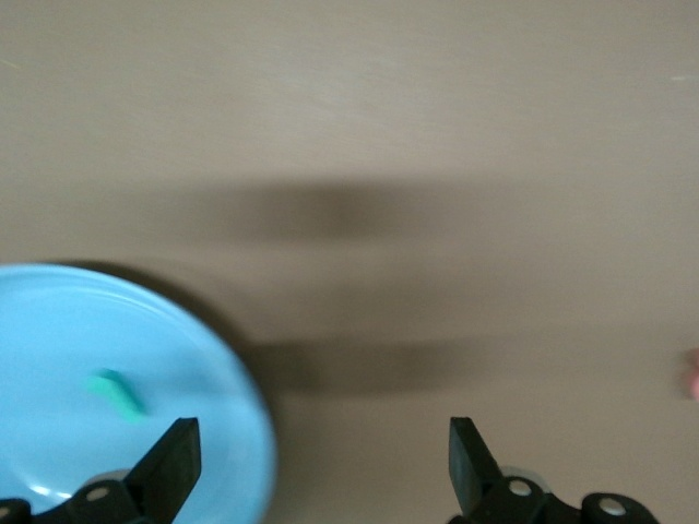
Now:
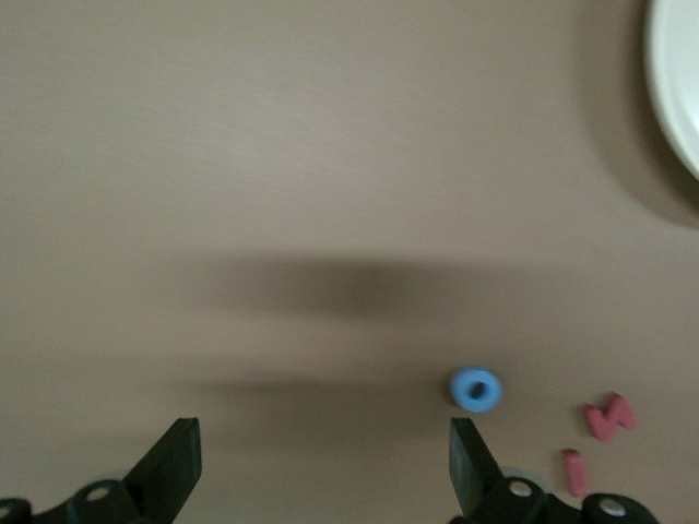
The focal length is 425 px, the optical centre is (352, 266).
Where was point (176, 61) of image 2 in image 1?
[574, 200]
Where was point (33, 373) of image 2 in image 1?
[434, 485]
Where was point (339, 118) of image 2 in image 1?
out of view
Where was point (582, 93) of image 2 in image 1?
out of view
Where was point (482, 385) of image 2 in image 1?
out of view
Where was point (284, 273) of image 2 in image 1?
[658, 374]
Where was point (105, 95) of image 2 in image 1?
[507, 240]
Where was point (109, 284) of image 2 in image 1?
[503, 404]
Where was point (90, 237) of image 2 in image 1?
[488, 367]
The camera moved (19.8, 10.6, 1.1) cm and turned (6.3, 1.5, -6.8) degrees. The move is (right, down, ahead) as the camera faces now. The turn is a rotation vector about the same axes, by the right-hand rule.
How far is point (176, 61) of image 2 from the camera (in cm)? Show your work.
Match in image 1: (574, 200)
Lens distortion: small
Without the rotation = (574, 200) rotated by (-6.3, -1.5, 6.8) degrees = (562, 273)
Parallax in x = 562 - 176 = 386 px
Pixels from centre = 562 - 352 = 210 px
Depth = (focal length · move right - pixels from centre · move ahead) / parallax = (425 · 19.8 - 210 · 1.1) / 386 = (8415 - 231) / 386 = 8184 / 386 = 21.2 cm
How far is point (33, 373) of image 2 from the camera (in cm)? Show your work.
Match in image 1: (434, 485)
Lens distortion: small
Without the rotation = (434, 485) rotated by (-6.3, -1.5, 6.8) degrees = (397, 555)
Parallax in x = 397 - 33 = 364 px
Pixels from centre = 397 - 352 = 45 px
Depth = (focal length · move right - pixels from centre · move ahead) / parallax = (425 · 19.8 - 45 · 1.1) / 364 = (8415 - 49.5) / 364 = 8365.5 / 364 = 23.0 cm
